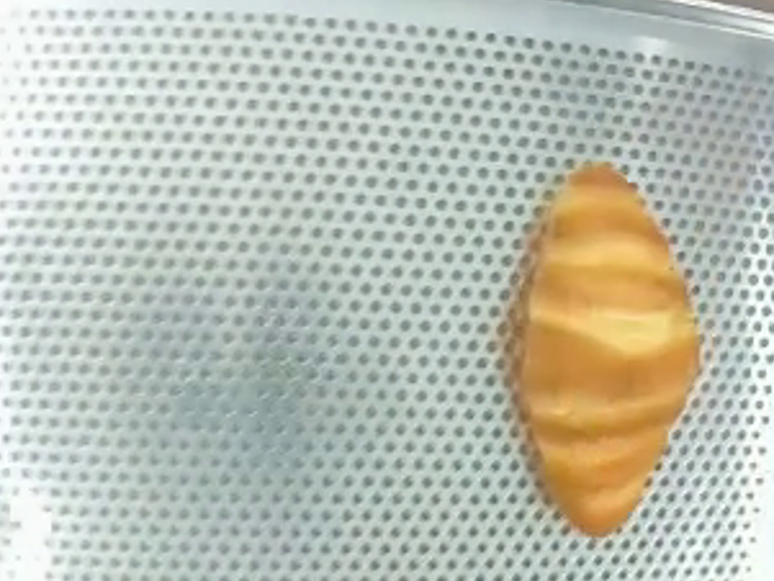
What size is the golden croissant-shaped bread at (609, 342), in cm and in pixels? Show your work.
Physical span ≈ 14.1 cm
Endpoints: (599, 533), (618, 174)
Span in pixels = √((618 - 599)² + (533 - 174)²) = 360 px
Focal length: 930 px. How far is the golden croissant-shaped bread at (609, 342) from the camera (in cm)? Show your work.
Distance = focal length · physical span / span in pixels = 930 · 14.1 / 360 = 36.4 cm
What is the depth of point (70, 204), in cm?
33.6
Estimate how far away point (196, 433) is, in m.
0.35
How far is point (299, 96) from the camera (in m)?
0.35
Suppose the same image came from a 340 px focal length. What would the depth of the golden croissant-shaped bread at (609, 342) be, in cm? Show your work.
Distance = focal length · physical span / span in pixels = 340 · 14.1 / 360 = 13.3 cm
